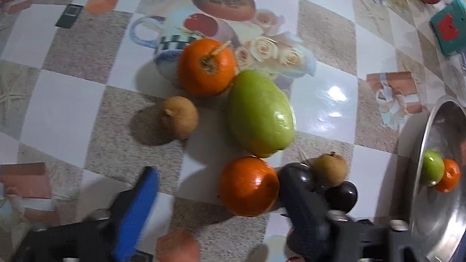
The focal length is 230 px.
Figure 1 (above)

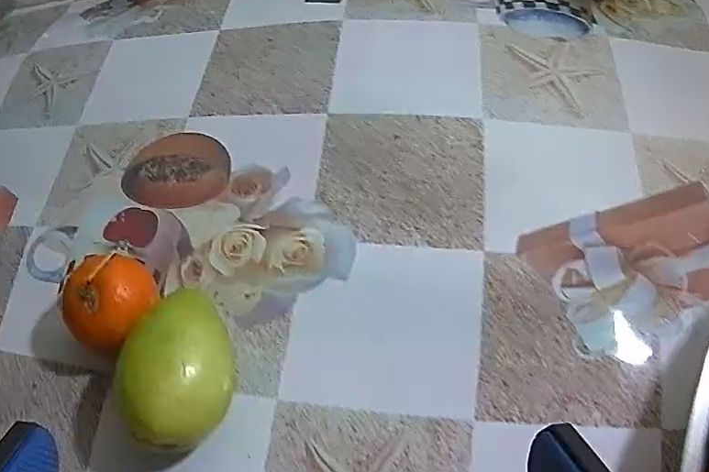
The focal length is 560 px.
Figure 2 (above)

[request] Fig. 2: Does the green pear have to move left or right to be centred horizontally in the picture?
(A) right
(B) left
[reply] A
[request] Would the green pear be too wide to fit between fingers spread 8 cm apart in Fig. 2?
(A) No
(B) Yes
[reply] A
